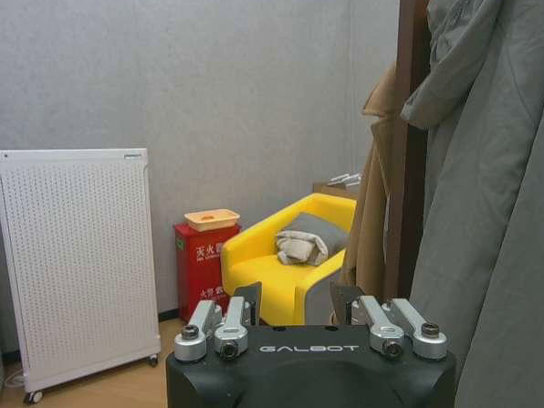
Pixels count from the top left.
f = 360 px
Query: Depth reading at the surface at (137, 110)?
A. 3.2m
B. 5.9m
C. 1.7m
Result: C
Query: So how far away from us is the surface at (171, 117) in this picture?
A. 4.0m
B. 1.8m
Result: B
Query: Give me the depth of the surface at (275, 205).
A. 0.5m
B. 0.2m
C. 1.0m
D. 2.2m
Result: D
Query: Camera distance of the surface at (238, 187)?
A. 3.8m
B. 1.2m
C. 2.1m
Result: C
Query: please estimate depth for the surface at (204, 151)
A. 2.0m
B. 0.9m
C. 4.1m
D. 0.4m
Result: A
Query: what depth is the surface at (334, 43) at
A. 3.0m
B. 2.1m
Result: B
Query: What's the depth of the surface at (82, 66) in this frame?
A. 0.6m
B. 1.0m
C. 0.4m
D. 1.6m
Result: D
